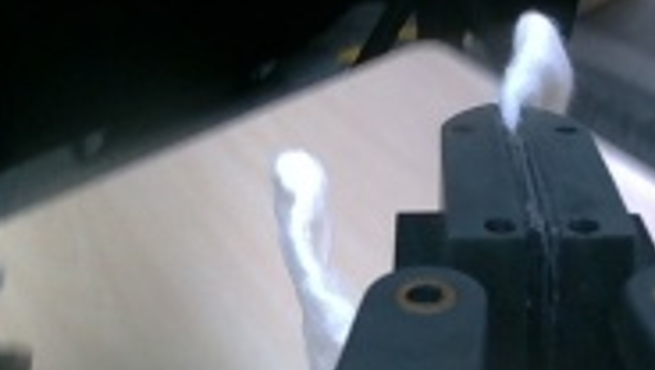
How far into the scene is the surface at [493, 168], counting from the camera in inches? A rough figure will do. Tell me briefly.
Roughly 4 inches.
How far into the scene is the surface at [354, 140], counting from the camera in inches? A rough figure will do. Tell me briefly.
Roughly 23 inches.
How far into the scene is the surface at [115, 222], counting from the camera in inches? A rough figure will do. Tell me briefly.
Roughly 22 inches.
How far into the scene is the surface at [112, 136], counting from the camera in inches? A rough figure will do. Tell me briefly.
Roughly 58 inches.
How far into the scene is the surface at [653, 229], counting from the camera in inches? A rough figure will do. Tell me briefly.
Roughly 19 inches.
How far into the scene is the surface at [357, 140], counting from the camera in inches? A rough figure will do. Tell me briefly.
Roughly 23 inches.
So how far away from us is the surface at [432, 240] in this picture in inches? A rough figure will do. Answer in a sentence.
The depth is 4 inches.
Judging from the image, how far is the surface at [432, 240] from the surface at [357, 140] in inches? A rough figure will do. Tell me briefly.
About 20 inches apart.
